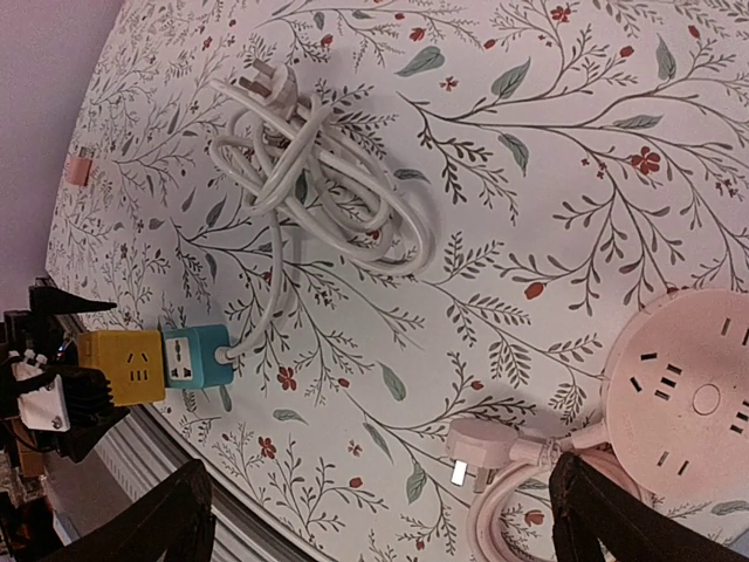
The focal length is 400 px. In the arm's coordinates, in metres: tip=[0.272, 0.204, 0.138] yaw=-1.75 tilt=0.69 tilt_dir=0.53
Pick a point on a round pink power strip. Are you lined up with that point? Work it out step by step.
Round pink power strip: at (677, 365)
Where the gripper would land if lowered straight down: (492, 387)
Gap right in the picture ≈ 0.095 m
Gap up in the picture ≈ 0.015 m
Picture right, in the arm's axes = (cos(yaw), sin(yaw)) = (cos(-1.75), sin(-1.75)) = (-0.178, -0.984)
Picture up, in the arm's axes = (-sin(yaw), cos(yaw)) = (0.984, -0.178)
Move = gap right · picture right + gap up · picture up = 0.095 · (-0.178, -0.984) + 0.015 · (0.984, -0.178) = (-0.002, -0.096) m
New position = tip + move = (0.272, 0.204) + (-0.002, -0.096) = (0.270, 0.108) m
Length of the move = √((-0.002)² + (-0.096)²) = 0.096 m
Lined up (within 0.02 m)? 0.096 ≥ 0.02, so no
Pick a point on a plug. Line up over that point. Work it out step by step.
Plug: at (274, 87)
Where the gripper would land if lowered straight down: (492, 387)
Gap right in the picture ≈ -0.115 m
Gap up in the picture ≈ 0.188 m
Picture right, in the arm's axes = (cos(yaw), sin(yaw)) = (cos(-1.75), sin(-1.75)) = (-0.178, -0.984)
Picture up, in the arm's axes = (-sin(yaw), cos(yaw)) = (0.984, -0.178)
Move = gap right · picture right + gap up · picture up = -0.115 · (-0.178, -0.984) + 0.188 · (0.984, -0.178) = (0.205, 0.080) m
New position = tip + move = (0.272, 0.204) + (0.205, 0.080) = (0.477, 0.284) m
Length of the move = √(0.205² + 0.080²) = 0.220 m
Lined up before the move (within 0.02 m)? 0.220 ≥ 0.02, so no
